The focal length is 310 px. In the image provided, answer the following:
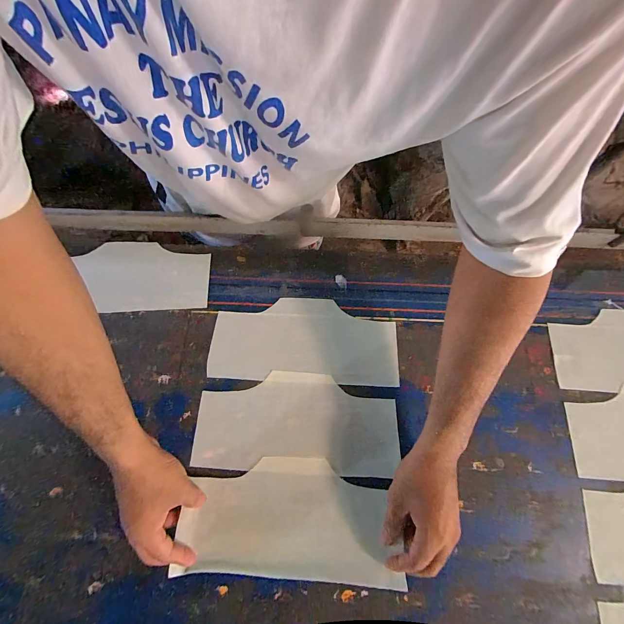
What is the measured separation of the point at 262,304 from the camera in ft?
1.674

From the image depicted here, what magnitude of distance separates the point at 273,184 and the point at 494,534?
528 millimetres

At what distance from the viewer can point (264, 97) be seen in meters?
0.219

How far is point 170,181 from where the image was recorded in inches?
13.91

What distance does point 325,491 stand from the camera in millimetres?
414

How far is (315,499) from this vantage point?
0.412m

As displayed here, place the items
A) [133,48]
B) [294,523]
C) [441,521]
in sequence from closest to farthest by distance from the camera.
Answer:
[133,48] → [441,521] → [294,523]

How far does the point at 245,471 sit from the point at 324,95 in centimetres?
43.5

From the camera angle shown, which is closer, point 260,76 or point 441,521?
point 260,76

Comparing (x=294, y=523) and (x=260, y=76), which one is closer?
(x=260, y=76)

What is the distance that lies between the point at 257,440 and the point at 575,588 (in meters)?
0.440

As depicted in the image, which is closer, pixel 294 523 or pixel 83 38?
pixel 83 38

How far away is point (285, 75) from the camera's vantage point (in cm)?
20.2

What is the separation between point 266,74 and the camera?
0.202m

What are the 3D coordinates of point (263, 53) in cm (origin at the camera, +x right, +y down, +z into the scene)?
(-3.0, -16.0, 19.2)

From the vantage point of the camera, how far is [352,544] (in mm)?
389

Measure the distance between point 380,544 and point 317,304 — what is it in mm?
331

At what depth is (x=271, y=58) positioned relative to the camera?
194 mm

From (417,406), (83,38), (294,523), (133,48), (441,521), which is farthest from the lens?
(417,406)

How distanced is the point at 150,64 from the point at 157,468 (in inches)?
14.32

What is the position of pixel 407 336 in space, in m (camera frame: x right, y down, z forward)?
(0.151, 0.039, 0.492)

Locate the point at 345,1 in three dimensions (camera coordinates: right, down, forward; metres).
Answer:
(0.018, -0.169, 0.168)

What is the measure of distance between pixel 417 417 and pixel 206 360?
32.5cm
